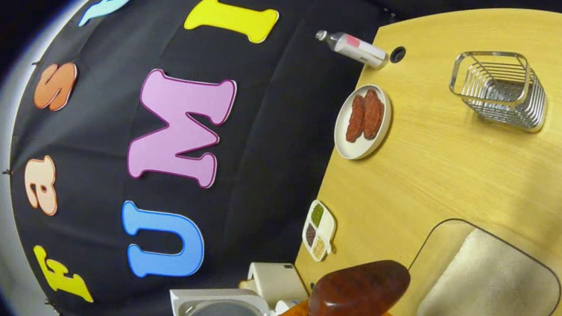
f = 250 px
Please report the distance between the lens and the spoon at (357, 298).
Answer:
It's roughly 6.8 centimeters from the lens.
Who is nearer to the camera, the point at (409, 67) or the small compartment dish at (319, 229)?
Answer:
I'd say the point at (409, 67).
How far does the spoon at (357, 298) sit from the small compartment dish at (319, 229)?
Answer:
56.6 centimeters or so.
